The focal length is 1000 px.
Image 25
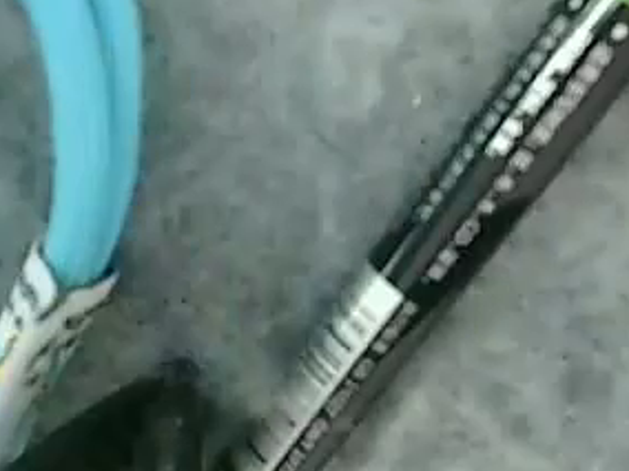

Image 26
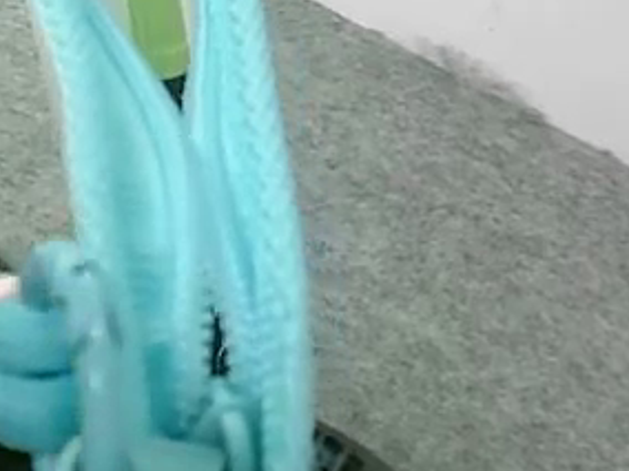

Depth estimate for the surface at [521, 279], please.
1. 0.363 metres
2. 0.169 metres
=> 1. 0.363 metres
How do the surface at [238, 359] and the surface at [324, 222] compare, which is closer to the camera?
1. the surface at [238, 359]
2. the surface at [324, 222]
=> 1. the surface at [238, 359]
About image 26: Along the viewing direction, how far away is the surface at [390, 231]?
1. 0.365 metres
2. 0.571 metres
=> 1. 0.365 metres
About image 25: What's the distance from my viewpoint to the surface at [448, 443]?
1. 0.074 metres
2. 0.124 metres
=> 2. 0.124 metres
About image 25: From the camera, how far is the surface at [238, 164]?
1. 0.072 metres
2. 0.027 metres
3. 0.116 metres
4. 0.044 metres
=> 3. 0.116 metres
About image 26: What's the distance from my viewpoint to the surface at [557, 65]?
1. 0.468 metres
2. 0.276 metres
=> 1. 0.468 metres
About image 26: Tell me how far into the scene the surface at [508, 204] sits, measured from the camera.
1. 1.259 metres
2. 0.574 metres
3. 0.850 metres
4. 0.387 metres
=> 4. 0.387 metres
